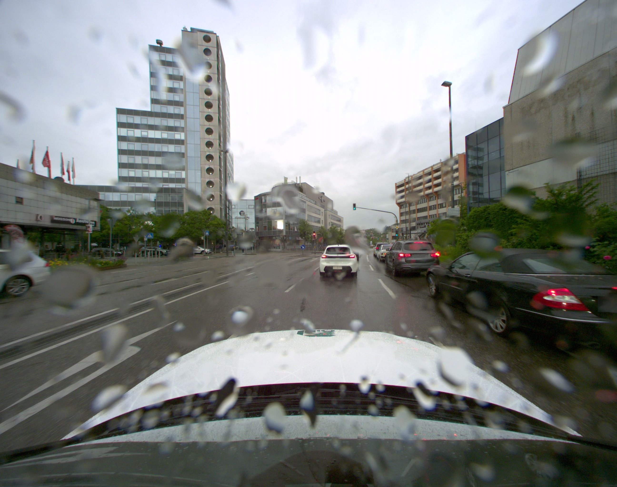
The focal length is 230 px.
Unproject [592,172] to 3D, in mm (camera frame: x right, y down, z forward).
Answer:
(15228, -3776, 12571)

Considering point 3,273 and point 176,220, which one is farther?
point 176,220

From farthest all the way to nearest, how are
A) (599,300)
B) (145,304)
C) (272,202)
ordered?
(272,202) > (145,304) > (599,300)

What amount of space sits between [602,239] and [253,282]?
1109 cm

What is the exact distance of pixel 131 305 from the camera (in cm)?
574

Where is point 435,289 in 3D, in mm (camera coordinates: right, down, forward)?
(3407, 1320, 6435)

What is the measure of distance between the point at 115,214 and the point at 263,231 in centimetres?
3345

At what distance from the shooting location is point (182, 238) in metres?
52.2

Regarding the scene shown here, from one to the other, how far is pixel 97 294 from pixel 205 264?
10202 millimetres

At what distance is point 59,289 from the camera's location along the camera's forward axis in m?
7.87

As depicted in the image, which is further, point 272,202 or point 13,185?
point 272,202

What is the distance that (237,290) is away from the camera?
24.6ft

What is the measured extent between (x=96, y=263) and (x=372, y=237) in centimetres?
5622

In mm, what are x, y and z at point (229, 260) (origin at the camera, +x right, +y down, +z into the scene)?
(-7473, 1647, 20594)

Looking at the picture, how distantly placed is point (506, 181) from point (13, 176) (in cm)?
3863

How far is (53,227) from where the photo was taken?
22236 mm

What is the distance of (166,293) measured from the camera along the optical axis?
7.05 m

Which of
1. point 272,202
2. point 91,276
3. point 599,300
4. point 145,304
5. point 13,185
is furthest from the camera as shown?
point 272,202

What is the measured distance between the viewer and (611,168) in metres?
11.9

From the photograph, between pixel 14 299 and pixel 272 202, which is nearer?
pixel 14 299

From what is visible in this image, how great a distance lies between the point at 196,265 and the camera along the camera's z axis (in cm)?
1619

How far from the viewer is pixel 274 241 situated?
72.6 meters

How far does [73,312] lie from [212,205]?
199ft
